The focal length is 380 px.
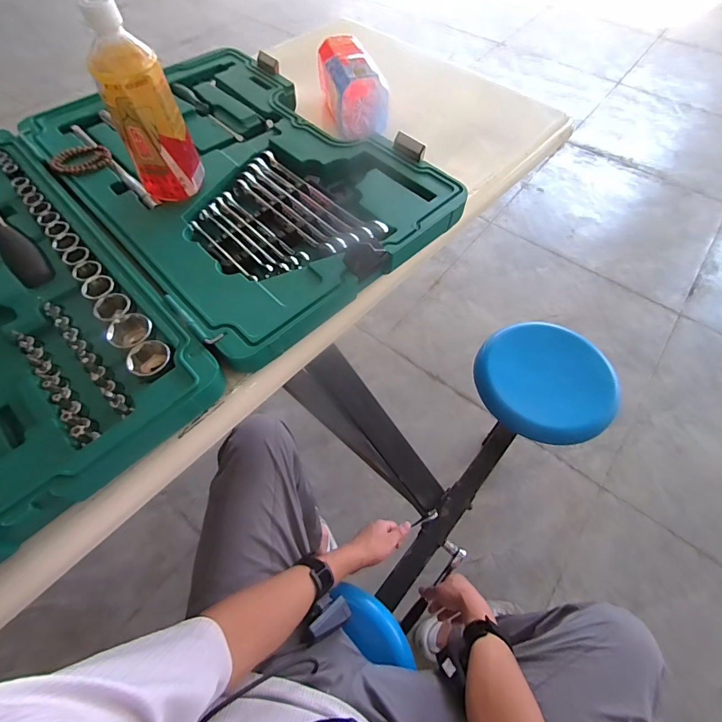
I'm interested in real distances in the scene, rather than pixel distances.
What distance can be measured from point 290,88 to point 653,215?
1.820 m

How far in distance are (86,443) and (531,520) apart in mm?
1082

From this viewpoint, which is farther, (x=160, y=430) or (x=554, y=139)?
(x=554, y=139)

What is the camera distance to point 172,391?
0.349 m

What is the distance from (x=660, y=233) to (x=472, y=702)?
1.963 metres

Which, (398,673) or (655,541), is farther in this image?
(655,541)

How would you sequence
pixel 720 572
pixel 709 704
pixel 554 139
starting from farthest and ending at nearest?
pixel 720 572
pixel 709 704
pixel 554 139

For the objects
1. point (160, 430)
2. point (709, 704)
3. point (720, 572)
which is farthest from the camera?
point (720, 572)

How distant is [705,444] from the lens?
47.15 inches

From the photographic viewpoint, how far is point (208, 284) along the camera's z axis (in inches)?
16.50

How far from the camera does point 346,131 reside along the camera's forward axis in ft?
1.985

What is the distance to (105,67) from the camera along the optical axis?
0.369 metres

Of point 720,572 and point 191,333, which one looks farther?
point 720,572

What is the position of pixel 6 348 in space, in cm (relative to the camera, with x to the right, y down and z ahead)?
(-36.1, -1.3, 38.8)

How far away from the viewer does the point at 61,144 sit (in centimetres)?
55.4

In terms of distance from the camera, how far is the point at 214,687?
340 millimetres

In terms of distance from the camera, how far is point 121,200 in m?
0.480

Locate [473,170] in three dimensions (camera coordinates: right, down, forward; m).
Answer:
(0.172, -0.292, 0.584)

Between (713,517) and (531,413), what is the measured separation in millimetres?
835

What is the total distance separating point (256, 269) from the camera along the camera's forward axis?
0.450m

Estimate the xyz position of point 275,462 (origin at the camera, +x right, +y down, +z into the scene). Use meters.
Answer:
(-0.139, 0.165, 0.620)

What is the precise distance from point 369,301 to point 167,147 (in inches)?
11.16

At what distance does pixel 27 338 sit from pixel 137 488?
7.48 inches
